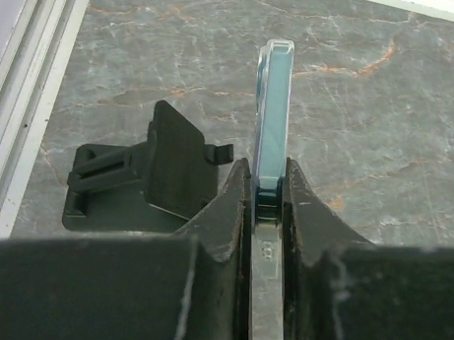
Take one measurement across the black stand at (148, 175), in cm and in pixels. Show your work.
Actual size ~ 12.5 cm
Edges: (64, 224), (205, 144)
Apparent size = sqrt((205 - 64)**2 + (224 - 144)**2) = 162 px
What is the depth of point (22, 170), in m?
0.311
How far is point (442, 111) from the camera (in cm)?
44.4
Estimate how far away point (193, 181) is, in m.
0.269
